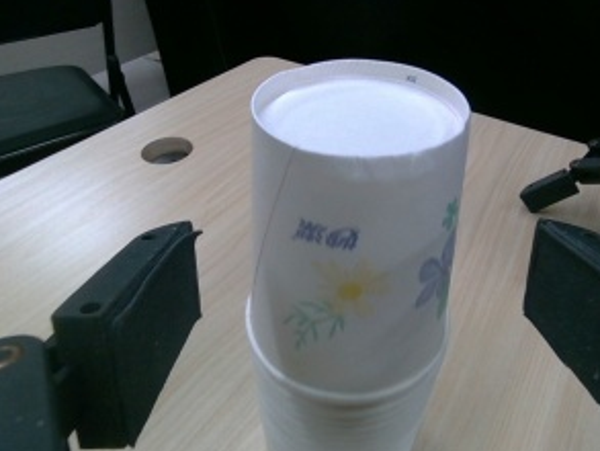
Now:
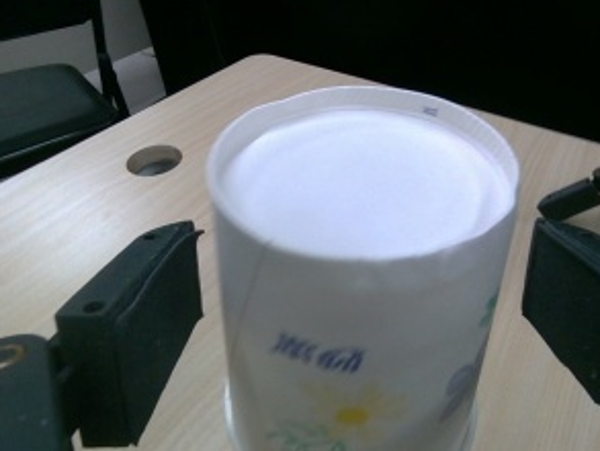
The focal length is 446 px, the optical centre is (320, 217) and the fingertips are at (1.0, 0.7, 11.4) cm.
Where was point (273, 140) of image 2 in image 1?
[293, 96]
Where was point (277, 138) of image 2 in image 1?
[296, 95]
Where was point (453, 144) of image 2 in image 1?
[426, 101]
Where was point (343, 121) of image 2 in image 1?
[345, 86]
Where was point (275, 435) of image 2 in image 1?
[291, 318]
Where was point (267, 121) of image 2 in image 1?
[289, 83]
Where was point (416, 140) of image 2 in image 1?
[400, 98]
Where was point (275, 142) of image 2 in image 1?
[295, 97]
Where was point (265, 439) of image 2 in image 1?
[283, 325]
